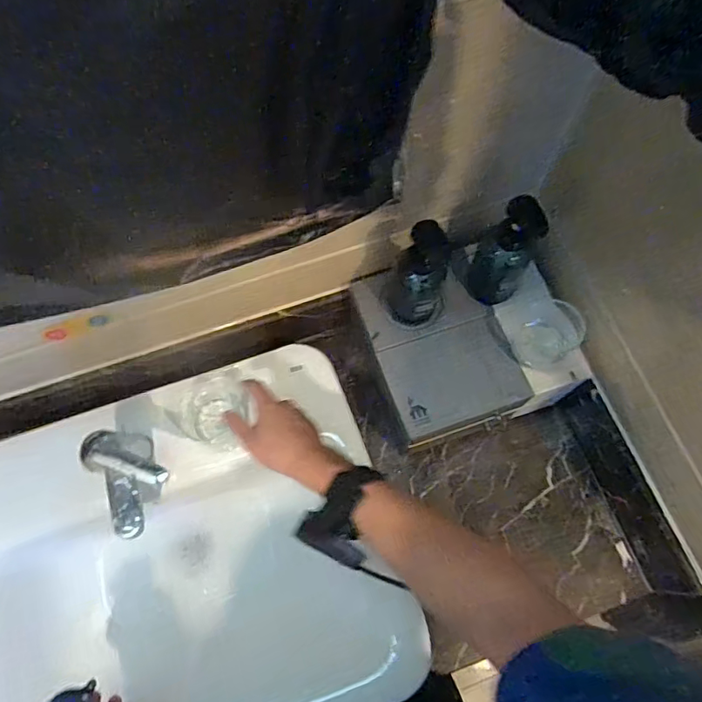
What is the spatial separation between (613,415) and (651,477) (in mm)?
83

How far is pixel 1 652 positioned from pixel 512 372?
0.714 m

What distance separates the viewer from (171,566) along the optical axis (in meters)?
0.704

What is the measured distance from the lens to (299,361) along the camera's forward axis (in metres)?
0.695

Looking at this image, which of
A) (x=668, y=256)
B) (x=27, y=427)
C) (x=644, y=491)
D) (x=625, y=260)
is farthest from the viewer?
(x=27, y=427)

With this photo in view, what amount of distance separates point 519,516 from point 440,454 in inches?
5.31

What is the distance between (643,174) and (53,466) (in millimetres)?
799

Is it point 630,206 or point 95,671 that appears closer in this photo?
point 630,206

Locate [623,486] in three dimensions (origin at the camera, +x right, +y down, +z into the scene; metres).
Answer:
(0.354, 0.176, 0.672)

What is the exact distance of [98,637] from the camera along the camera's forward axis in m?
0.668

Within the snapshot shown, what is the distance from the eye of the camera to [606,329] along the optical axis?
62.1cm

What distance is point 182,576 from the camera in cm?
69.7

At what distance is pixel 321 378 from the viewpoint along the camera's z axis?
68.8 centimetres

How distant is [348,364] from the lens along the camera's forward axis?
783 millimetres

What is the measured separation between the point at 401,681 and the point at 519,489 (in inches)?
11.71

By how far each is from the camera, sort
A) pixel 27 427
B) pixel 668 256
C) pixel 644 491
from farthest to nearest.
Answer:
pixel 27 427 → pixel 644 491 → pixel 668 256

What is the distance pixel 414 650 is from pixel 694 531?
340mm

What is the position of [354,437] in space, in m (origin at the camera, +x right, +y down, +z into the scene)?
(0.004, 0.112, 0.663)

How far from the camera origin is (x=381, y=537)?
447 millimetres

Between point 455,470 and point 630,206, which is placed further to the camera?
point 455,470

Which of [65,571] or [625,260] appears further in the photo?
[65,571]

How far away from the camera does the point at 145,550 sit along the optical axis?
2.341 ft

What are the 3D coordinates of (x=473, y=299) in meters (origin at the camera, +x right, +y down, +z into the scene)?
(0.158, -0.067, 0.668)
